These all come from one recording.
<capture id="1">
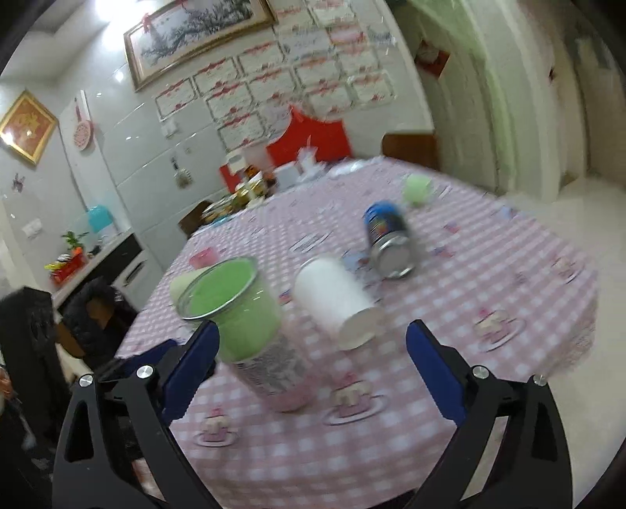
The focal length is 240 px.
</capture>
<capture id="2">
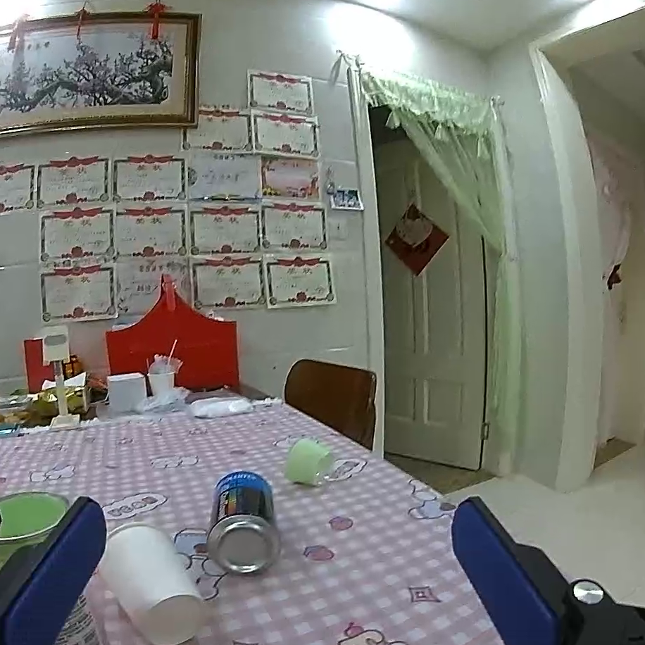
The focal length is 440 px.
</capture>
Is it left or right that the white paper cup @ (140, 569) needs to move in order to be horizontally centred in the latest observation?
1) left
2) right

2)

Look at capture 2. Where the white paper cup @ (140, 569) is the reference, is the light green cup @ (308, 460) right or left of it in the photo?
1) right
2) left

1)

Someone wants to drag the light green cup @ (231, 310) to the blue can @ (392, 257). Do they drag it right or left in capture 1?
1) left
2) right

2)

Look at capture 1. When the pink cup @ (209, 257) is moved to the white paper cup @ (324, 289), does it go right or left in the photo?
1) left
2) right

2)

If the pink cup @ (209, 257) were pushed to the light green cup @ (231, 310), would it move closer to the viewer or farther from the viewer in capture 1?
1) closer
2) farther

1)

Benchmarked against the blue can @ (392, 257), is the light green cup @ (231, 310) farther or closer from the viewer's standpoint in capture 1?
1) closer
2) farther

1)

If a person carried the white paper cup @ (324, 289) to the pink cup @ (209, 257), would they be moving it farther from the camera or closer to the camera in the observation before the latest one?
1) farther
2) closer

1)

